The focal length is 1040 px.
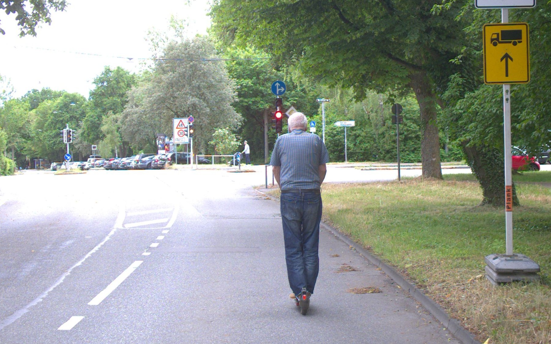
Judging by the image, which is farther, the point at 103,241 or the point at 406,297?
the point at 103,241

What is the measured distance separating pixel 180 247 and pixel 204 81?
62.6m

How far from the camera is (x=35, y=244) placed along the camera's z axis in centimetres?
1767

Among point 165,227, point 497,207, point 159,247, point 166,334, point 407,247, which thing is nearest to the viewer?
point 166,334

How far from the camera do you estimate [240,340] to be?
8.51 metres

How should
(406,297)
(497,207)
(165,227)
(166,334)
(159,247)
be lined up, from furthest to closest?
(165,227), (497,207), (159,247), (406,297), (166,334)

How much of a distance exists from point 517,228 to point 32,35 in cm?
1335

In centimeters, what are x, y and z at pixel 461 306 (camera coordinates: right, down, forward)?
(168, 121, 947)

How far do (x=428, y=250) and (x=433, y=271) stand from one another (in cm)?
228

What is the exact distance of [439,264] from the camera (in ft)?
41.3

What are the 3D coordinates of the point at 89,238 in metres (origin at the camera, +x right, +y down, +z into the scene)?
(-3.34, 1.19, 18.73)

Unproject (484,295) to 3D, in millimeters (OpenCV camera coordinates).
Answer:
(1979, 1165, 9904)

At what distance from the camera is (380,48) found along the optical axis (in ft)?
67.3

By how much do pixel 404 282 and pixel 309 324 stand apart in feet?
10.6

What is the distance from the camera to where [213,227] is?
2157 centimetres

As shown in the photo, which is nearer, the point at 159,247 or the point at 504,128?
the point at 504,128

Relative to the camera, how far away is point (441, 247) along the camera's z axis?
48.6 feet

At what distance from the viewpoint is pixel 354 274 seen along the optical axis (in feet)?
44.1

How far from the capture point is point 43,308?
10141mm

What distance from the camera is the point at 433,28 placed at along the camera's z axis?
18.0 m

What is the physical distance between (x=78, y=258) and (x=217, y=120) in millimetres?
64270

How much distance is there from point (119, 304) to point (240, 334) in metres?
2.02

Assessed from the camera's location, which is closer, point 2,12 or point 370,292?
point 370,292
